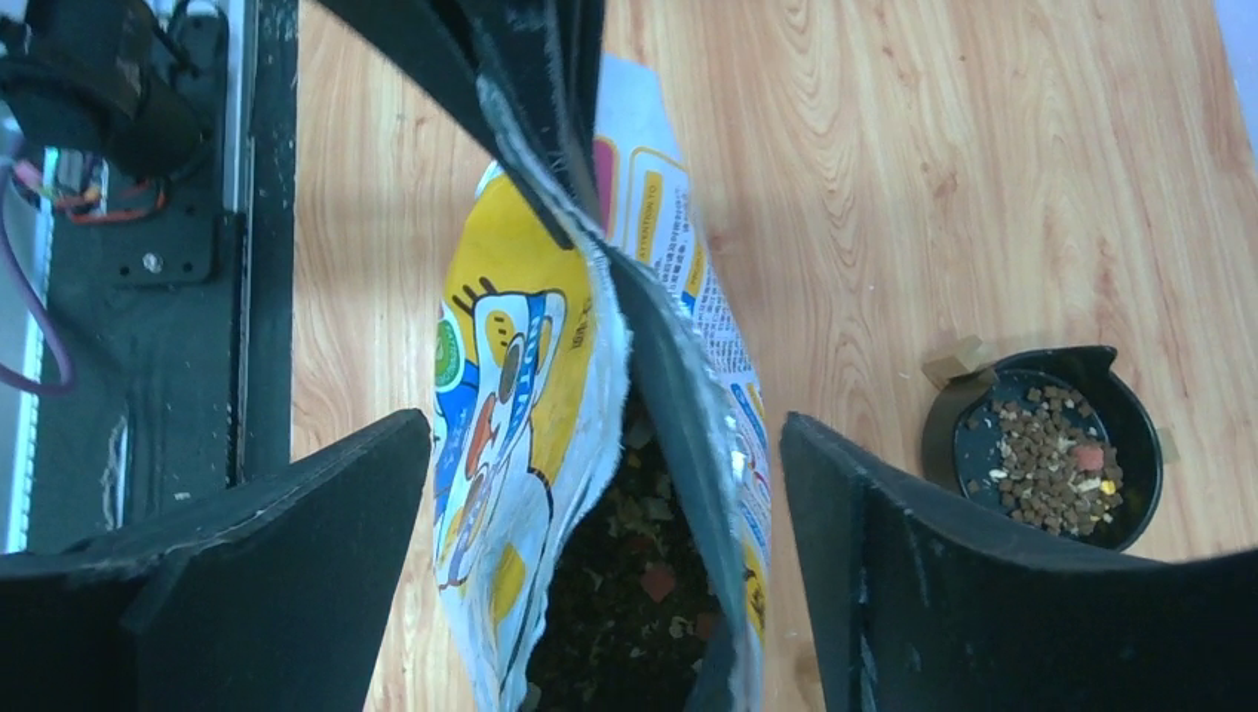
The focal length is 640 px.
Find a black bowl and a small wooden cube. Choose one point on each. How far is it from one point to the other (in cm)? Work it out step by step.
Black bowl: at (959, 445), depth ≈ 37.2 cm
Small wooden cube: at (967, 355), depth ≈ 39.1 cm
Offset in the image plane ≈ 5.5 cm
Depth offset = 39.1 - 37.2 = 1.9 cm
Total distance = sqrt(offset in the image plane^2 + depth offset^2) = sqrt(5.5^2 + 1.9^2) = 5.8 cm
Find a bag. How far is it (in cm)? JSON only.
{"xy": [548, 341], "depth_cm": 20.0}
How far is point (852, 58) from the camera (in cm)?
47.7
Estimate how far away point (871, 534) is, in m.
0.09
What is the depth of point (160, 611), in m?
0.07
